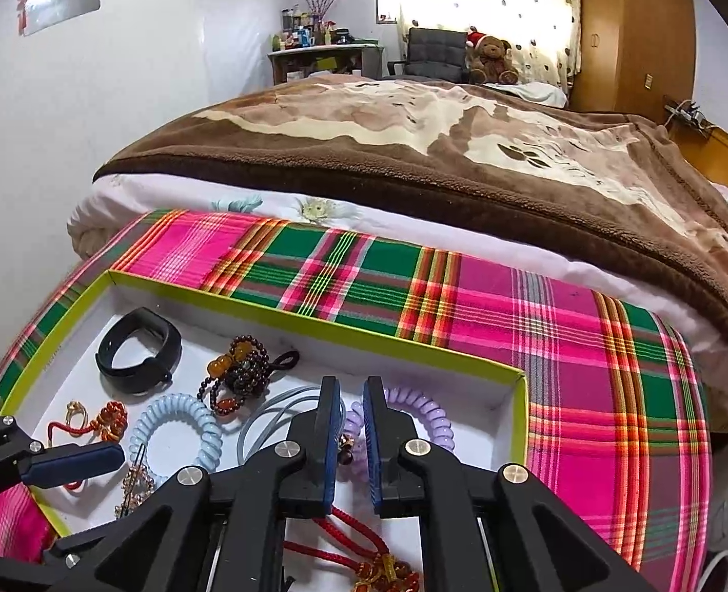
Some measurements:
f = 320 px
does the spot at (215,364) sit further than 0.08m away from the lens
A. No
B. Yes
B
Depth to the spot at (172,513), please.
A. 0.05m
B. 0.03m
A
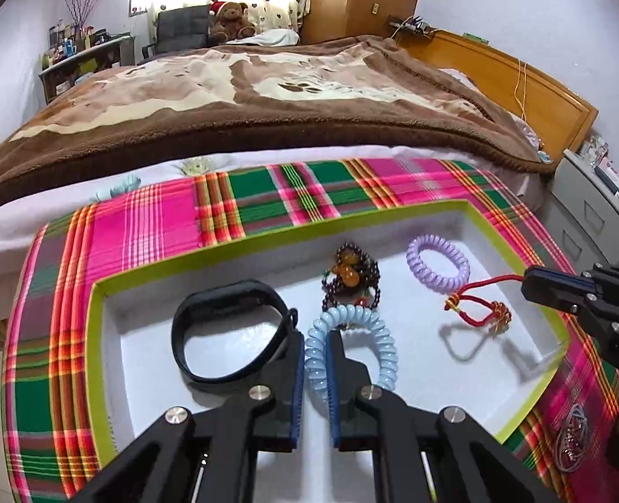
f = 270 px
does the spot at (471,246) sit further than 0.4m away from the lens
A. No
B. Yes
A
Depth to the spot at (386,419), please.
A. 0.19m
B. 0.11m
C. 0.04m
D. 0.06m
D
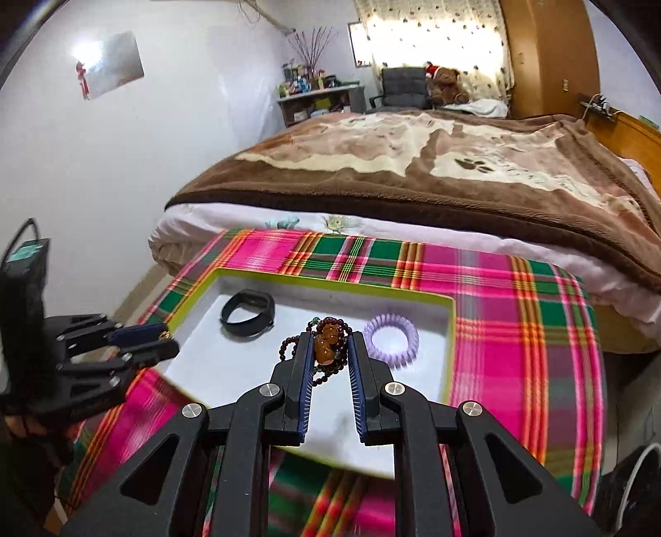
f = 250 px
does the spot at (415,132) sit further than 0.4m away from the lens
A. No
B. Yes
B
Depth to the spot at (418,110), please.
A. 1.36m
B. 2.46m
A
